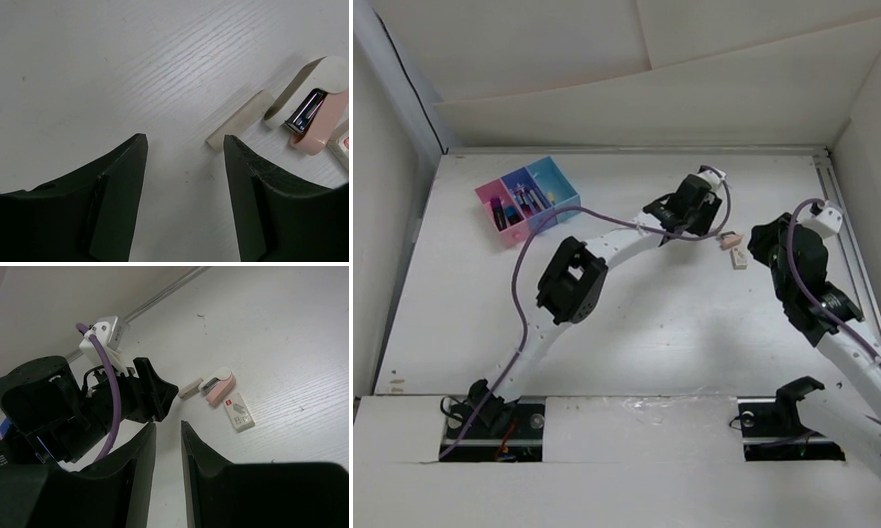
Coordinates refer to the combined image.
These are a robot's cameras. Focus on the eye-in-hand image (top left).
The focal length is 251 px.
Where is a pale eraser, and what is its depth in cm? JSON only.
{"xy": [238, 120], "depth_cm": 16.9}
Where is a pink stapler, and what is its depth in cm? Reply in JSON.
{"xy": [314, 104], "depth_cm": 16.8}
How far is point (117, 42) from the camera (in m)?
0.188
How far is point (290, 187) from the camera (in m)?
0.070
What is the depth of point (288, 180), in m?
0.078
